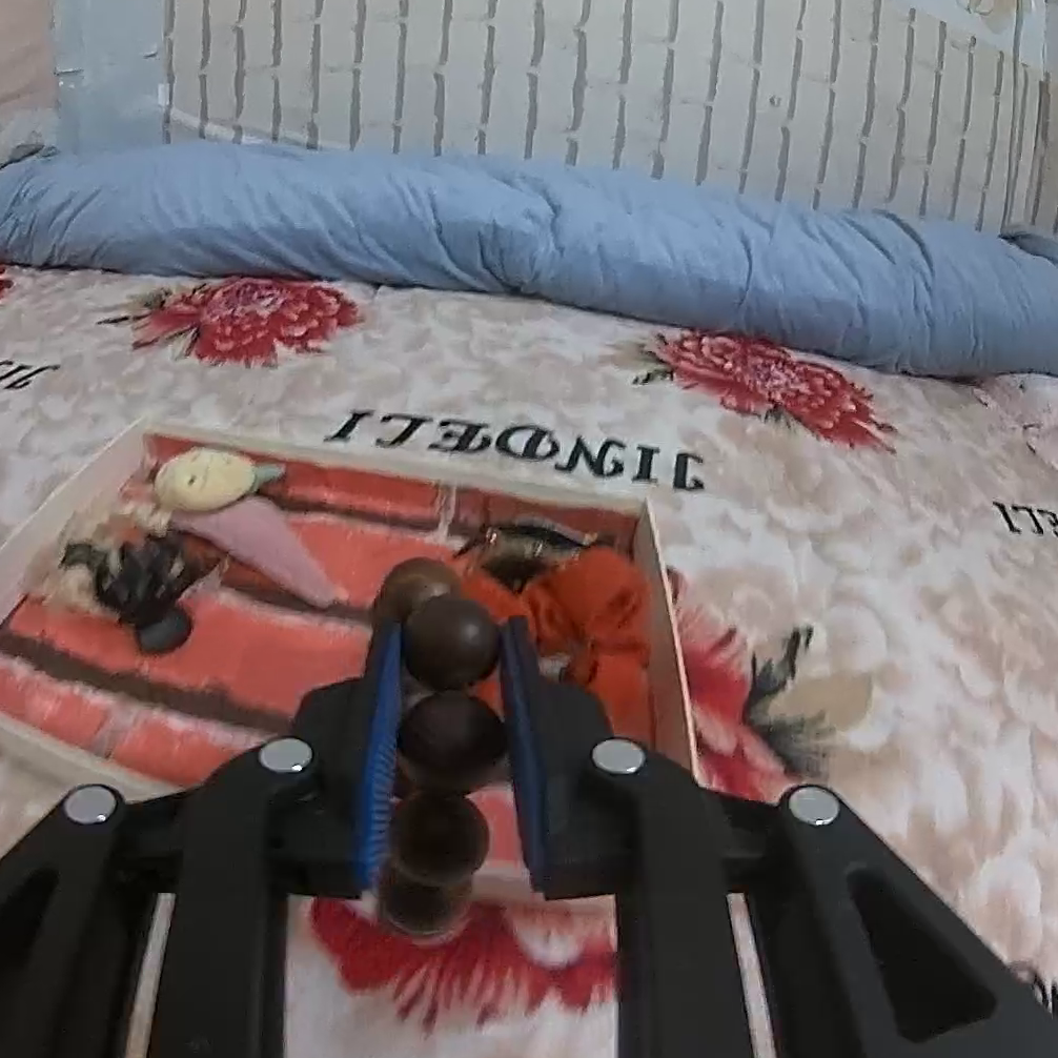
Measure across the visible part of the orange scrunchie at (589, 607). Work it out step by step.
Physical span ~ 4.7 cm
Edge pixels: (558, 655), (637, 568)
Span in pixels = sqrt((637 - 558)**2 + (655 - 568)**2) = 118 px
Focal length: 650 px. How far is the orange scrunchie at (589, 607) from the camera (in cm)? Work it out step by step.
Depth = focal length * physical span / span in pixels = 650 * 4.7 / 118 = 25.9 cm
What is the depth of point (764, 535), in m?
0.396
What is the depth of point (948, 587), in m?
0.340
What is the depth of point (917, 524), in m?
0.404
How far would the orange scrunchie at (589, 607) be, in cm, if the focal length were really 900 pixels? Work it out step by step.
Depth = focal length * physical span / span in pixels = 900 * 4.7 / 118 = 35.8 cm
